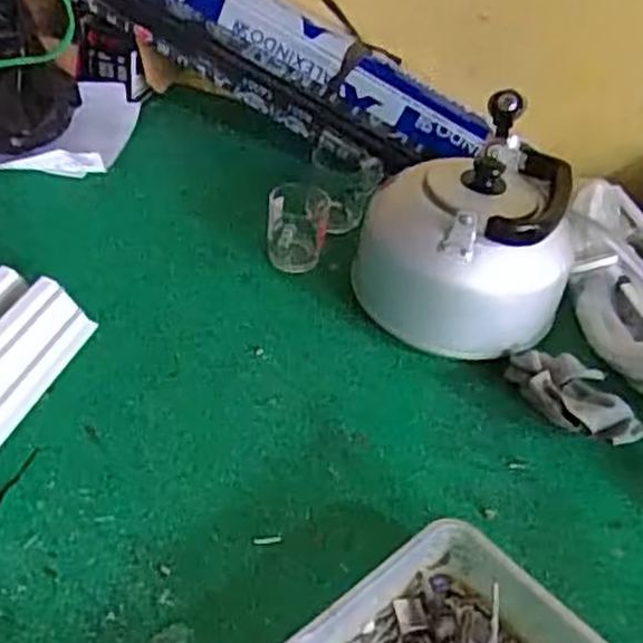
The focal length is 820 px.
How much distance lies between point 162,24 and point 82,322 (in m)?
0.427

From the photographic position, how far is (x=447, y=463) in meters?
0.751

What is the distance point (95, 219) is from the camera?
3.129 feet

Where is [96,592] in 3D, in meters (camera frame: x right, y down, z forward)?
(-0.170, 0.204, 0.617)

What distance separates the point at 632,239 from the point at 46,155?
705 millimetres

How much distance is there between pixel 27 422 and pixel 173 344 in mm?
171

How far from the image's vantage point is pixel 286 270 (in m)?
0.920

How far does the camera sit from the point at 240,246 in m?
0.938

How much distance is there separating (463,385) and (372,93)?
43.7 centimetres

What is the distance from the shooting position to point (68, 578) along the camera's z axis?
62.1 centimetres

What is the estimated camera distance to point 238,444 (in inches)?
29.18

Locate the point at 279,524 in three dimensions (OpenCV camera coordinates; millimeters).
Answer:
(-36, 168, 686)

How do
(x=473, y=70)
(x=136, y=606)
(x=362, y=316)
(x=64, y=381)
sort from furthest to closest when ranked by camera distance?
1. (x=473, y=70)
2. (x=362, y=316)
3. (x=64, y=381)
4. (x=136, y=606)

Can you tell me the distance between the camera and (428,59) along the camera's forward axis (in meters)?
1.299

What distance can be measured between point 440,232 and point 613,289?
0.863 ft

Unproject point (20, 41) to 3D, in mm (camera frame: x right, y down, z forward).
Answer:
(-368, -341, 972)

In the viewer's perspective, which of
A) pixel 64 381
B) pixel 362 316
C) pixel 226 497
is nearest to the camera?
pixel 226 497

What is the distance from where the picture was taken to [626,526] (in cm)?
72.6

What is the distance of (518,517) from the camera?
0.716 metres

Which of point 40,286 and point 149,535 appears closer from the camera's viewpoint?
point 149,535

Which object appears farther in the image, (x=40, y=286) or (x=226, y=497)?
(x=40, y=286)

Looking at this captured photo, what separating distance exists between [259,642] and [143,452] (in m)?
0.201
